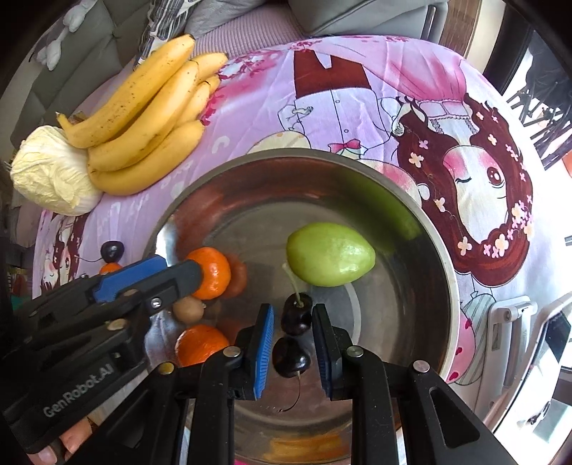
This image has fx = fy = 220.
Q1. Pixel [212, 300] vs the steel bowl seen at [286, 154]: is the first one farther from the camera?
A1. Yep.

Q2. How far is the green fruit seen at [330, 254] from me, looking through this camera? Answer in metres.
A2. Approx. 0.120 metres.

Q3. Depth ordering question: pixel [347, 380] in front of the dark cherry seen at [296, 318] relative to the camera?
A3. Yep.

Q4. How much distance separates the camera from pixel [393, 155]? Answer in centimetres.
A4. Approx. 15.0 centimetres.

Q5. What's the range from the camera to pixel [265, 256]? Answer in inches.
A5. Approx. 6.5 inches.

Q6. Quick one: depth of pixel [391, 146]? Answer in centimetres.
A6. Approx. 15.2 centimetres.

